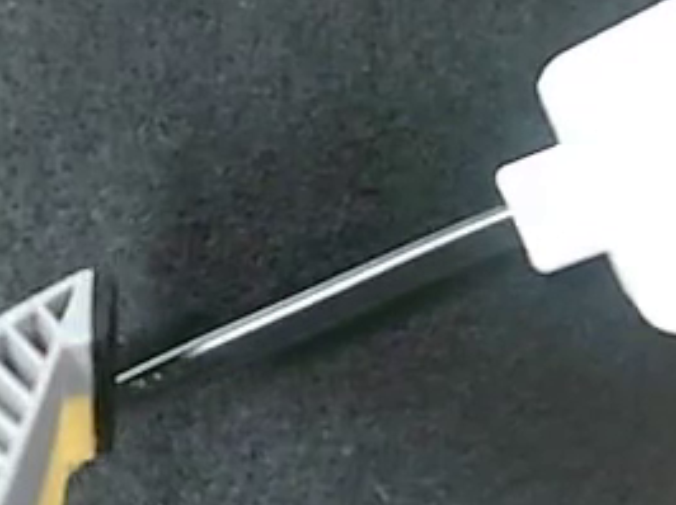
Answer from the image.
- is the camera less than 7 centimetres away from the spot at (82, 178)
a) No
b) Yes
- a
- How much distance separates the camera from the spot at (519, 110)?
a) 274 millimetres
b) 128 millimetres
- b
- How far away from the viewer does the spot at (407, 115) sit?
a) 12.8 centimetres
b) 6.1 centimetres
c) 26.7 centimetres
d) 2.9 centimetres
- a
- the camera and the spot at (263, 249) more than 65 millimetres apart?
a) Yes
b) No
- a
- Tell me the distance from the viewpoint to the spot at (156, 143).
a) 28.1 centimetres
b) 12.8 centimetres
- b
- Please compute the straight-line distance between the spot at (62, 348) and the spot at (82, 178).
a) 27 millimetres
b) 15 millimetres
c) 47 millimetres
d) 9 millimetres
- a
